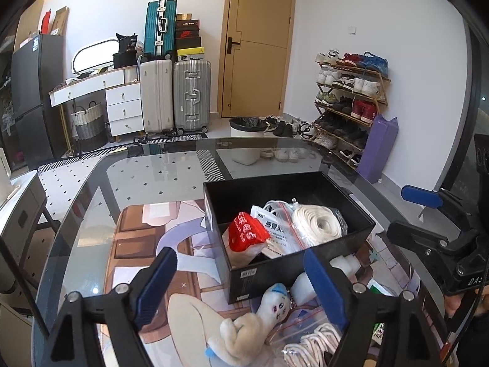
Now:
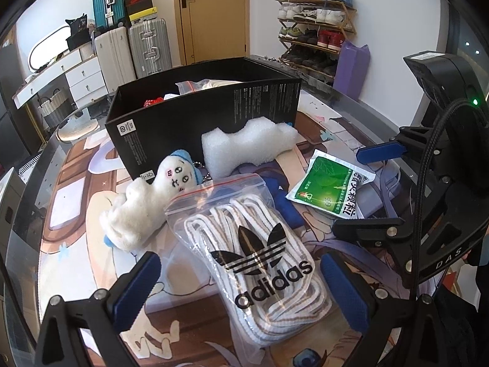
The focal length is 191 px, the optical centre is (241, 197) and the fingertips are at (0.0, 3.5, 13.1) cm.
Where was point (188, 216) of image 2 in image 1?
[289, 344]
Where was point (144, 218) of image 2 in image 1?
[257, 347]
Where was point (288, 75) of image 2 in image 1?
[366, 217]
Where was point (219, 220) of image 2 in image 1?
[311, 348]
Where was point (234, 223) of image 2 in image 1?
[320, 349]
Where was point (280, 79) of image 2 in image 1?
[363, 228]
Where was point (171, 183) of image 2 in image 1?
[275, 316]
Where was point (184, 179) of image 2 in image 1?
[283, 312]
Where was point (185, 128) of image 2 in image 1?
[286, 267]
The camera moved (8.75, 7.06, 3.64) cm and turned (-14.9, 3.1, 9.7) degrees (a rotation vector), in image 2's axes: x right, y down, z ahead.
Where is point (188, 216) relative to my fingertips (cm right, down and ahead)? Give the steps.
Match in image 1: (289, 344)
Lens distortion: too large to triangulate
Depth ≈ 12.1 cm
Right of the camera = (x − centre x) × depth ÷ focal length = (188 − 241) × 12.1 ÷ 191 = -3.4 cm
Down from the camera = (y − centre y) × depth ÷ focal length = (216 − 197) × 12.1 ÷ 191 = 1.2 cm
Offset = (right, down, depth) − fingertips = (-3.4, 1.2, 12.1) − (0.0, 3.5, 13.1) = (-3.4, -2.3, -1.0) cm
Would closing now pinch that exact spot? no
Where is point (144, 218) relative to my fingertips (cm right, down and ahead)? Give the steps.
Match in image 1: (257, 347)
Lens distortion: too large to triangulate
Depth ≈ 11.3 cm
Right of the camera ≈ -6.3 cm
Down from the camera ≈ 1.4 cm
Offset = (right, down, depth) − fingertips = (-6.3, 1.4, 11.3) − (0.0, 3.5, 13.1) = (-6.3, -2.1, -1.8) cm
Would closing now pinch that exact spot? no
